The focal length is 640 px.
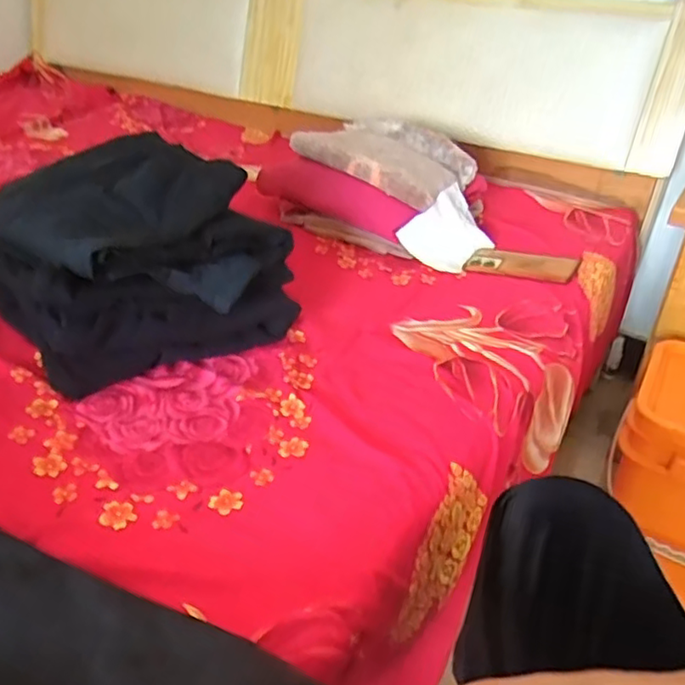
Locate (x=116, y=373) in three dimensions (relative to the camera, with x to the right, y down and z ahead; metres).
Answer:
(-0.257, 0.035, 0.726)

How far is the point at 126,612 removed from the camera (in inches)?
16.90

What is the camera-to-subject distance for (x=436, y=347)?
0.781 metres

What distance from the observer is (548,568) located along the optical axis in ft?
1.458

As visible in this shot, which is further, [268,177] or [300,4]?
[300,4]

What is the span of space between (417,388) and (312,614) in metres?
0.297

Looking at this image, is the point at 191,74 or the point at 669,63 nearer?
the point at 669,63

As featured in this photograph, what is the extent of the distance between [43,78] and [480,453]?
5.936 ft

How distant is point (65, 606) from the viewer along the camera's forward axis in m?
0.438

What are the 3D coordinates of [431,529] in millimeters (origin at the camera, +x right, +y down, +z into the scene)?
(78, 164, 559)

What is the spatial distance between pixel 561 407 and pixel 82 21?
5.417ft

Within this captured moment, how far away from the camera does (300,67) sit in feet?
4.699

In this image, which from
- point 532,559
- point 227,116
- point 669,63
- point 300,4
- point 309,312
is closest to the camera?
point 532,559

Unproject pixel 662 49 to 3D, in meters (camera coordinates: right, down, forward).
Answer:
(0.507, -0.463, 1.022)

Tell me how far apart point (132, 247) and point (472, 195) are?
0.632m

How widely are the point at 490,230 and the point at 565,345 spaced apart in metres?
0.370

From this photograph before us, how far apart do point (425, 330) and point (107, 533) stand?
46.1cm

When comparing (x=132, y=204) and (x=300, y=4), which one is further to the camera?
(x=300, y=4)

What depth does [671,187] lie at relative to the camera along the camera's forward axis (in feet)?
3.720

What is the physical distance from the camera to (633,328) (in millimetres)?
1370

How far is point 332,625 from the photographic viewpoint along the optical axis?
1.497 feet

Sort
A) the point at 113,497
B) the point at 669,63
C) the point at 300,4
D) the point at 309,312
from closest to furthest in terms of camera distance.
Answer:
the point at 113,497, the point at 309,312, the point at 669,63, the point at 300,4

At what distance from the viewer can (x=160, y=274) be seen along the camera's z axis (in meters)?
0.705
